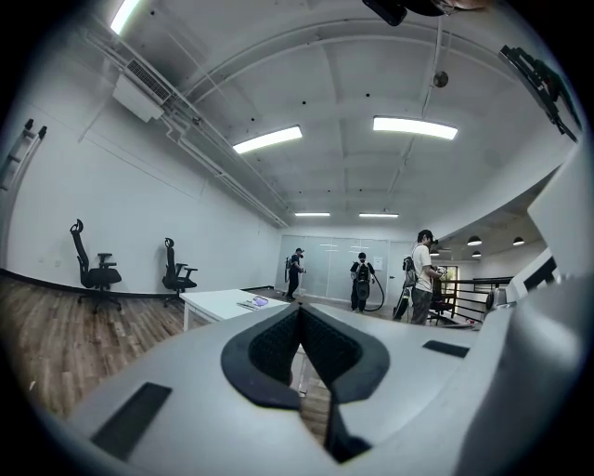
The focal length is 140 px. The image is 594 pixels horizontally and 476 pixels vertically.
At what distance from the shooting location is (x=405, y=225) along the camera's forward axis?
443.6 centimetres

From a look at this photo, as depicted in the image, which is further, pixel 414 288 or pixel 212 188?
pixel 212 188

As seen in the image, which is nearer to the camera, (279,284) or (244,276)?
(244,276)

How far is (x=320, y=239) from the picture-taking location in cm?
538.9

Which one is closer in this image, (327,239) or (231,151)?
(231,151)

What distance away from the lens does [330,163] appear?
10.733 feet

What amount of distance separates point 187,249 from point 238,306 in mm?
2515

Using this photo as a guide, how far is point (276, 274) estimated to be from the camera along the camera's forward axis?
5640mm

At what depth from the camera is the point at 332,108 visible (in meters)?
1.854

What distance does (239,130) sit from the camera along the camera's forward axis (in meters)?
2.459

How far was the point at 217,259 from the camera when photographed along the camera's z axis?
3189 millimetres

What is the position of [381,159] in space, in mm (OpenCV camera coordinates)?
(2066, -1898, 2842)

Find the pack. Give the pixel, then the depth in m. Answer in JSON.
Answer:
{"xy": [254, 303], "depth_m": 0.807}

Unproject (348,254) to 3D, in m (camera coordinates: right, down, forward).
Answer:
(1.879, 0.603, 4.897)

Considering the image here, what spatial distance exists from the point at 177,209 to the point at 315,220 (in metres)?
4.600

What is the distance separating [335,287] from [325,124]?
188.05 inches

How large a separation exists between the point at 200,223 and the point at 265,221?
8.489 ft

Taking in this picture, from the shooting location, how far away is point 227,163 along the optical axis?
3.048m
